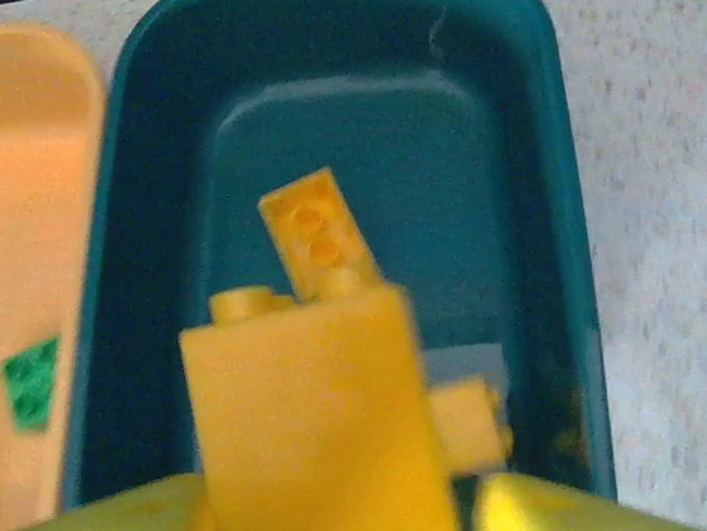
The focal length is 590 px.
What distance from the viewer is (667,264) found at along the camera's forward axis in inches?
9.55

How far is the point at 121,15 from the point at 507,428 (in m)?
0.286

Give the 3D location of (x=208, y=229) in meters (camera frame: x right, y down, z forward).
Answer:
(-0.066, -0.016, 0.264)

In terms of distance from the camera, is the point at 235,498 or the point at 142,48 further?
the point at 142,48

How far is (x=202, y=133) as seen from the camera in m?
0.270

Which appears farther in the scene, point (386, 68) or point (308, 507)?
point (386, 68)

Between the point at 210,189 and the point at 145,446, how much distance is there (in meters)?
0.118

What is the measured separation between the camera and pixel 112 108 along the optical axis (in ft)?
0.702

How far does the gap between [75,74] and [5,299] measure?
0.110 m

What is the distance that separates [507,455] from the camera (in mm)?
215

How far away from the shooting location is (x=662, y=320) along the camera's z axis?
0.773 ft

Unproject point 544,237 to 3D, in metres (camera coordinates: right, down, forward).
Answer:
(0.068, -0.010, 0.209)

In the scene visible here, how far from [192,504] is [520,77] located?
0.200 meters

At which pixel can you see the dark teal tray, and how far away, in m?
[562,220], 0.193 m

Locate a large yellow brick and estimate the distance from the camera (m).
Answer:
[316, 444], 0.081 m

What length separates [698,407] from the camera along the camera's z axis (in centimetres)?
22.4

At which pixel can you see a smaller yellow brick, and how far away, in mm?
[316, 237], 234 mm

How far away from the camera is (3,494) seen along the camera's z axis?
23.9 centimetres

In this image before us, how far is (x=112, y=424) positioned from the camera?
7.63 inches

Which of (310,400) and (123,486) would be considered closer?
(310,400)
